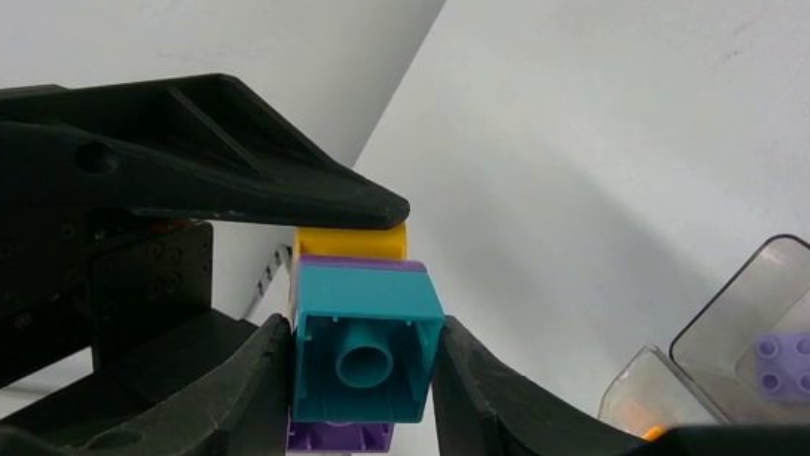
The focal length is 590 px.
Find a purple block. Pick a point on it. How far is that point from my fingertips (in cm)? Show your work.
Where the fingertips would meet: at (363, 329), depth: about 14.9 cm
Purple block: at (798, 363), depth: about 26.7 cm
Ahead = object depth - fingertip depth = 26.7 - 14.9 = 11.8 cm
Right of the fingertips: about 19.9 cm
Down from the fingertips: about 3.5 cm
Total distance = sqrt(ahead^2 + right^2 + down^2) = sqrt(11.8^2 + 19.9^2 + 3.5^2) = 23.4 cm
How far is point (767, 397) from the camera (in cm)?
27.6
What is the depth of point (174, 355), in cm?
20.2
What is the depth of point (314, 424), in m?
0.166
